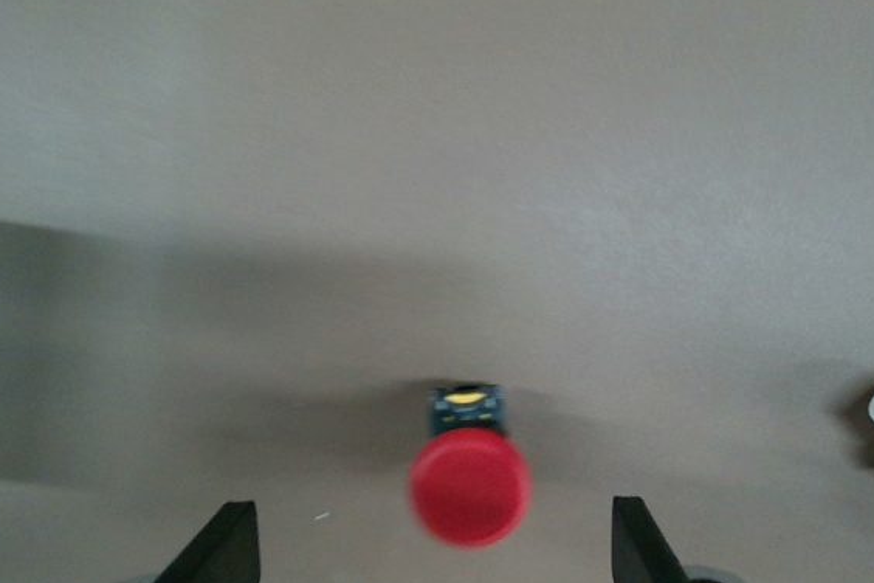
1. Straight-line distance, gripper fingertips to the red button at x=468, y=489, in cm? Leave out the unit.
3.0
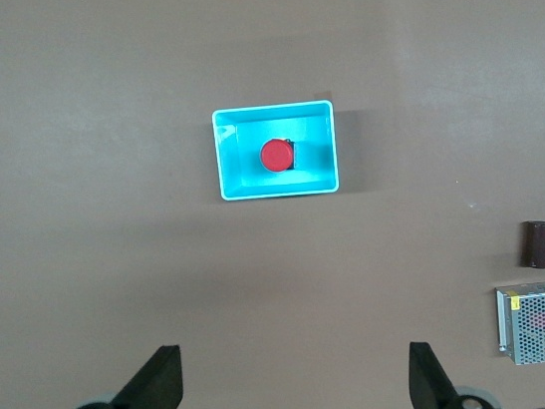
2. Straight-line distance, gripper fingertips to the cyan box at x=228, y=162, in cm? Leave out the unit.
37.1
